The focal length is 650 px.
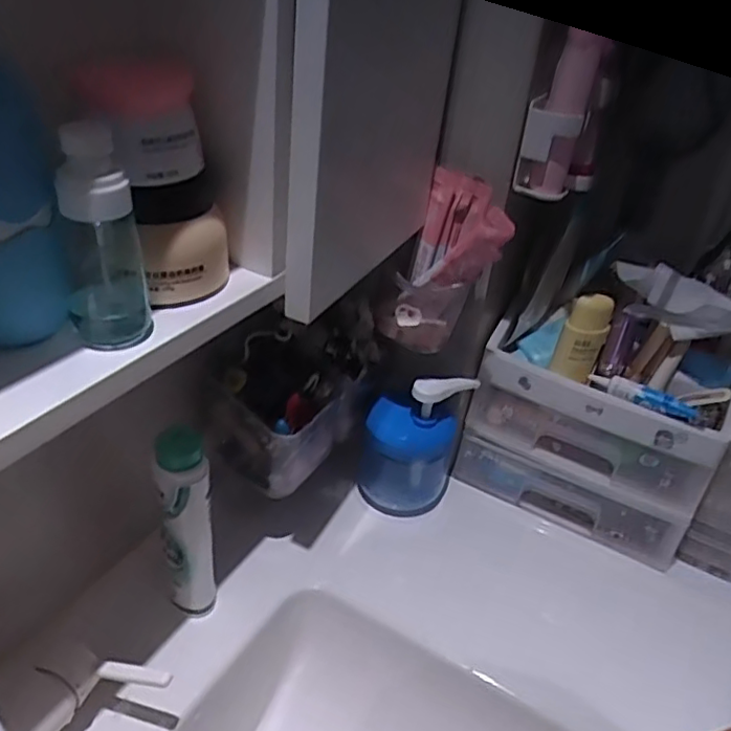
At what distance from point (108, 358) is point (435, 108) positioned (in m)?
0.332

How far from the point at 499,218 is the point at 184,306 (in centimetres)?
25.4

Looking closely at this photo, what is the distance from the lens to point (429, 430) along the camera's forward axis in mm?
625

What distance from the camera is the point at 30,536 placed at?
1.727 ft

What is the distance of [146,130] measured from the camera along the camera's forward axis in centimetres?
33.6

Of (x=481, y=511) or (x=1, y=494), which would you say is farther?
(x=481, y=511)

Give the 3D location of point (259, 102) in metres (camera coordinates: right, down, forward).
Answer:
(-0.060, -0.148, 0.367)

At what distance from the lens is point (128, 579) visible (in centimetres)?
55.1

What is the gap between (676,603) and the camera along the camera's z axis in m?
0.620

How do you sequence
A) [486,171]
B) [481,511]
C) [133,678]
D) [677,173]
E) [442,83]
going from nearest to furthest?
[133,678] < [442,83] < [486,171] < [677,173] < [481,511]

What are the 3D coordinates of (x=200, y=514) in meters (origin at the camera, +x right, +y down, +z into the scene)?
(-0.124, 0.112, 0.491)

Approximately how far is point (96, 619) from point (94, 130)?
1.346 feet

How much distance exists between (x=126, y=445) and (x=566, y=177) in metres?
0.446

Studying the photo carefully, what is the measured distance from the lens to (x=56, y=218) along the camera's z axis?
316 mm

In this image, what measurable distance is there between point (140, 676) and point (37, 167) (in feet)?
1.080

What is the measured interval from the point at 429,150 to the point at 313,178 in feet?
0.656

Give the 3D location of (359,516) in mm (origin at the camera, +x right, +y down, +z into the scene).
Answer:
(-6, 152, 657)

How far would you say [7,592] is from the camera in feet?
1.696

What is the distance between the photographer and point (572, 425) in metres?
0.630

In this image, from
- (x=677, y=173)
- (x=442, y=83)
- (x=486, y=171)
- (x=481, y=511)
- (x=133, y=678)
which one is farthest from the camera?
(x=481, y=511)

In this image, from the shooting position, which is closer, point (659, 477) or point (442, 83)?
point (442, 83)

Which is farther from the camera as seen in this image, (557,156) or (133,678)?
(557,156)

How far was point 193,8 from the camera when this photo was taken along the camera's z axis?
37.0 cm
